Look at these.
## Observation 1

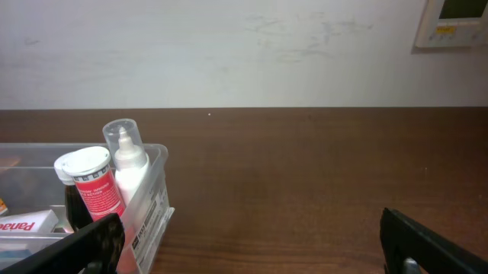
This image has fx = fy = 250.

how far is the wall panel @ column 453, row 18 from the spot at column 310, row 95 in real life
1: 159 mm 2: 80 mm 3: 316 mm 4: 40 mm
3: 316 mm

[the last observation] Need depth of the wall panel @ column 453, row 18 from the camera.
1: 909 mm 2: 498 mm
2: 498 mm

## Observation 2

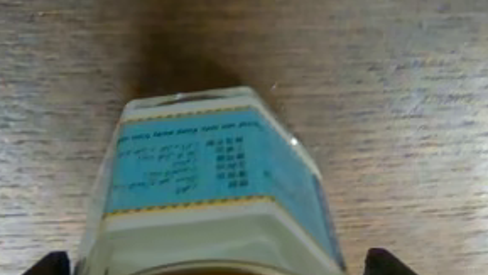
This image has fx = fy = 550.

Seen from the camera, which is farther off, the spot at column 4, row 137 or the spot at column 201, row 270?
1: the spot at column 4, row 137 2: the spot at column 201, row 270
1: the spot at column 4, row 137

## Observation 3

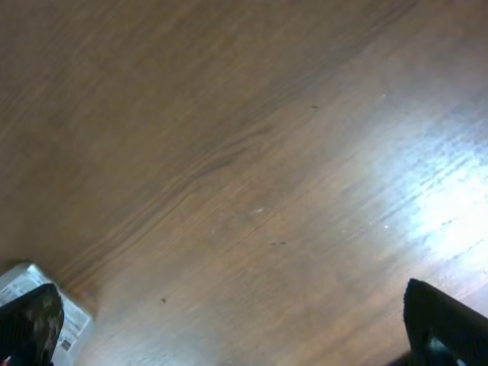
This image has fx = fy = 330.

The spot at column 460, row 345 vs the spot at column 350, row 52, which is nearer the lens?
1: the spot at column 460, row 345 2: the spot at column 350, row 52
1: the spot at column 460, row 345

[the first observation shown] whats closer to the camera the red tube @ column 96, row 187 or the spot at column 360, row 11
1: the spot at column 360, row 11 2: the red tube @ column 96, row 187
2: the red tube @ column 96, row 187

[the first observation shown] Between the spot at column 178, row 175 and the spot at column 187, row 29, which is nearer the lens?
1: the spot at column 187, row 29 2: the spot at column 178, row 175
2: the spot at column 178, row 175

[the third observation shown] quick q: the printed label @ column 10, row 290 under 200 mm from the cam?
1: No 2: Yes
1: No

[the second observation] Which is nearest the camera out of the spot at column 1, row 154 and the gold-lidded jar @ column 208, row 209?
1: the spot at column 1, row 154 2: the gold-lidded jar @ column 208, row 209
2: the gold-lidded jar @ column 208, row 209

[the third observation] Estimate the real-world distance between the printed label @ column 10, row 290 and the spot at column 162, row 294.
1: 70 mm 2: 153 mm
2: 153 mm

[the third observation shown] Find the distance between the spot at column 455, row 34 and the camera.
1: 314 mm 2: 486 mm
1: 314 mm

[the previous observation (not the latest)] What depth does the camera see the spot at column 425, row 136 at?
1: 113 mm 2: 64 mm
1: 113 mm

